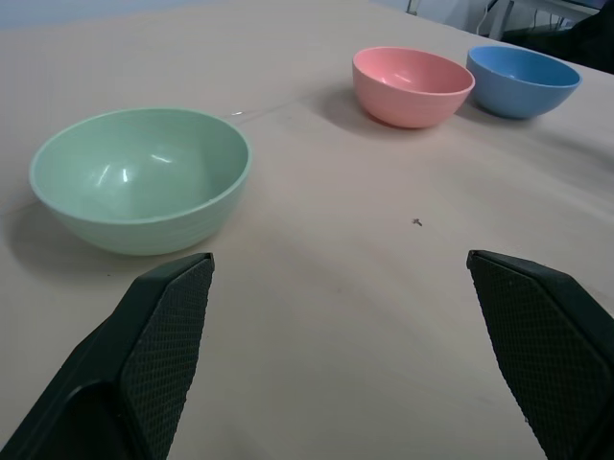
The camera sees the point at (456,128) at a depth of 0.420 metres.
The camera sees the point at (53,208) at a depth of 0.193 metres.
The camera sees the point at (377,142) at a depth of 0.382 metres.
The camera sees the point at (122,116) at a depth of 0.272 metres.
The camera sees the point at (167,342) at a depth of 0.070 metres.
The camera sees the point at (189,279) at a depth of 0.084 metres.
